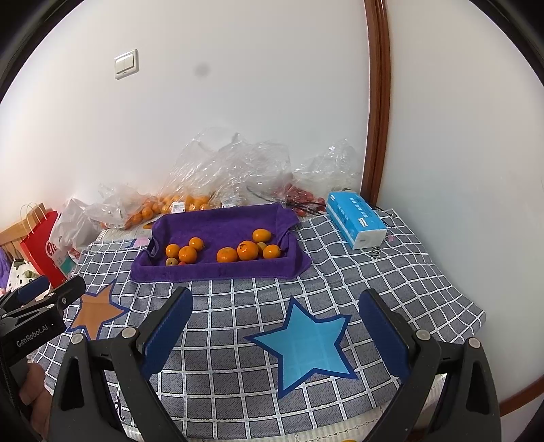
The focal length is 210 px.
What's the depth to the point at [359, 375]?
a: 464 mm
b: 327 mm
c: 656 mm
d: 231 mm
d: 231 mm
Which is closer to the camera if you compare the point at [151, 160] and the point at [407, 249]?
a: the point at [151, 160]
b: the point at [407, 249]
b: the point at [407, 249]
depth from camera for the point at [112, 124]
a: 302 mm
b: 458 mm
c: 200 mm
b: 458 mm
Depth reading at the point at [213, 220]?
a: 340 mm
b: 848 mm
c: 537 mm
c: 537 mm
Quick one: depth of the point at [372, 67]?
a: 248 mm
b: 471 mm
b: 471 mm
